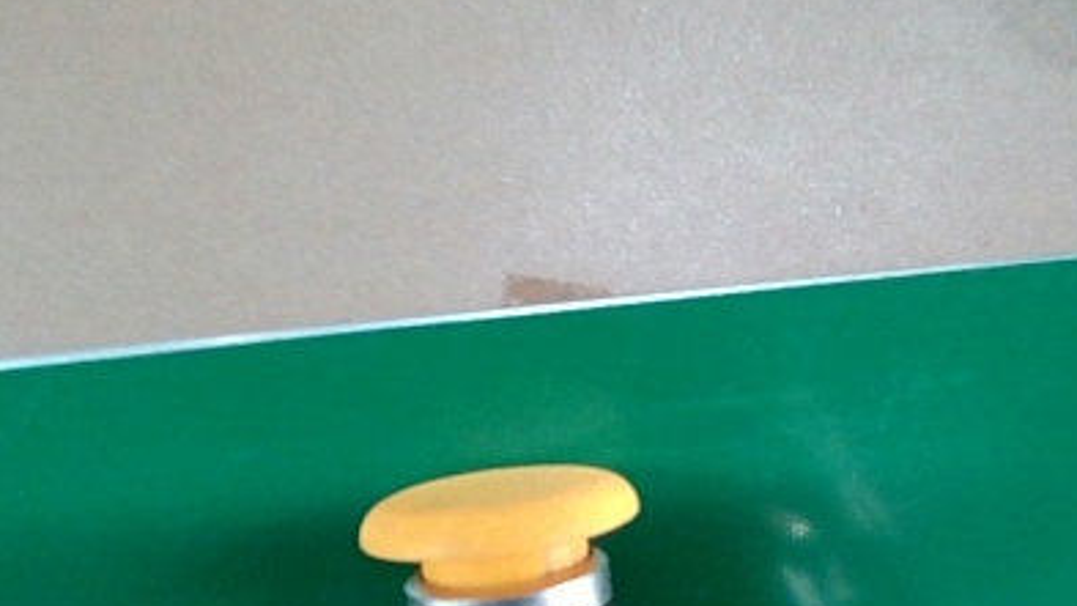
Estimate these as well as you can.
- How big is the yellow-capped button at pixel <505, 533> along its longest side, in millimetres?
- 37 mm
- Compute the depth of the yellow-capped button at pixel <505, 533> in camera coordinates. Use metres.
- 0.144 m
